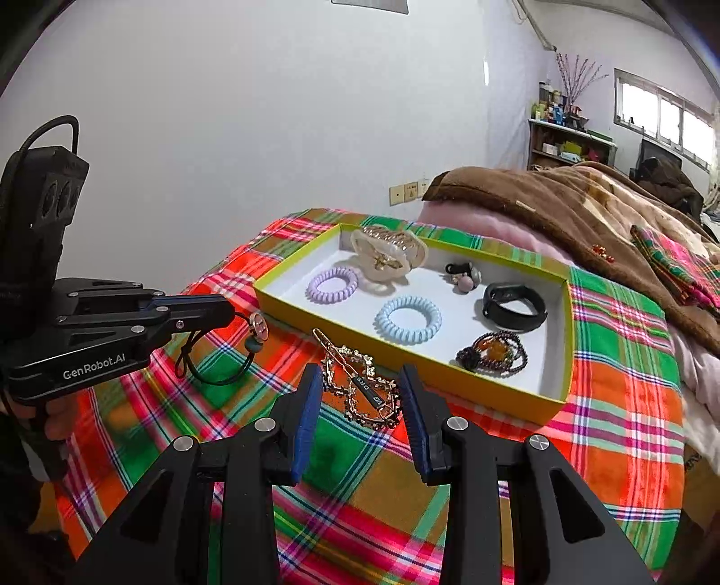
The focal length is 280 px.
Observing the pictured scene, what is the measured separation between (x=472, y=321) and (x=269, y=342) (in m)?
0.182

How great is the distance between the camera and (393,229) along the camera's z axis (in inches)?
14.89

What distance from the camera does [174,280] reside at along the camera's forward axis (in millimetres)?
828

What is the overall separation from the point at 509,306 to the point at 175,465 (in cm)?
27.4

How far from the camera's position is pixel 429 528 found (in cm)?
11.3

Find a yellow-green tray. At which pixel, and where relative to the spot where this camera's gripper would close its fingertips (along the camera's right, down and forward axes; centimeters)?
(568, 324), offset (17.4, -1.8, 5.2)

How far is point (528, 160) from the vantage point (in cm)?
172.3

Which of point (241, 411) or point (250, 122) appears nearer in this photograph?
point (241, 411)

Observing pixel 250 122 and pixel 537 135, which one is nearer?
pixel 250 122

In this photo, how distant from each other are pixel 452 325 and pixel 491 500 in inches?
7.62

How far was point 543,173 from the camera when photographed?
0.562 metres

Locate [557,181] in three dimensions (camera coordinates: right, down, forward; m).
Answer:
(0.514, -0.312, 0.527)

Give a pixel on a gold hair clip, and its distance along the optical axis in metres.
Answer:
(365, 383), 0.121 metres

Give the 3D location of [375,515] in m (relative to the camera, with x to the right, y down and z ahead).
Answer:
(0.010, 0.120, 0.123)

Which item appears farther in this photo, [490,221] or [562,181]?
[562,181]

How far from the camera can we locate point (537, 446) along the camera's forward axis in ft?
0.197

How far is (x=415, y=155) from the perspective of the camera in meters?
1.154

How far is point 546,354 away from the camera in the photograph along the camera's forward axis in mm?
191

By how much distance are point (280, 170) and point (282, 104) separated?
9.62 inches
